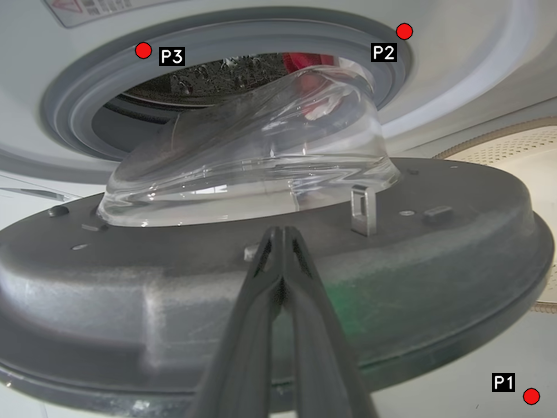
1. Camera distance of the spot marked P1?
40.2 centimeters
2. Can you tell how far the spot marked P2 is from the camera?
17.3 centimeters
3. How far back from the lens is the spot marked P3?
15.9 centimeters
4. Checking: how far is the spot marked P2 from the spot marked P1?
55.1 centimeters
